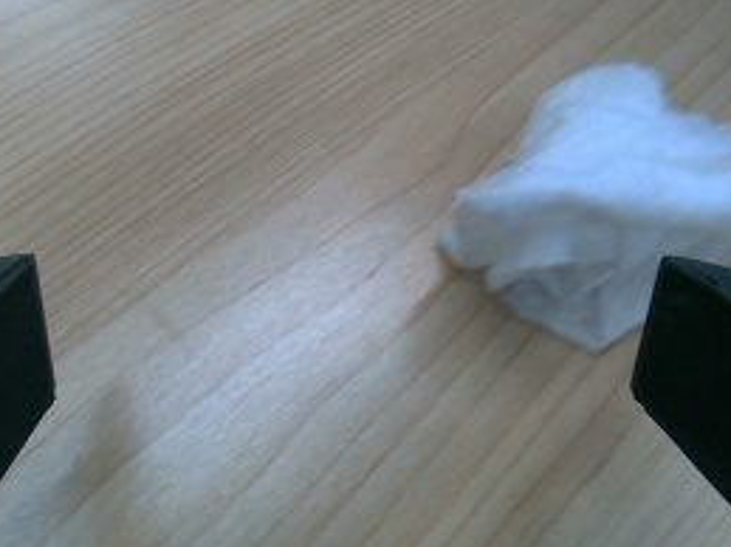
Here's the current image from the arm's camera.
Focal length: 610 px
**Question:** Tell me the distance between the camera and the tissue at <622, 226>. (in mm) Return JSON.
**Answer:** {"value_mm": 104}

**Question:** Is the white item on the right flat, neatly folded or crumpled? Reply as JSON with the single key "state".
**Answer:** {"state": "crumpled"}

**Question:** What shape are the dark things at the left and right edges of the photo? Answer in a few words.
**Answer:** angular, with pointed corners

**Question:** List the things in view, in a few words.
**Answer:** white tissue, wood-grain surface, two black gripper fingers

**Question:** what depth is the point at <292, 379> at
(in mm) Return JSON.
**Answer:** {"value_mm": 121}

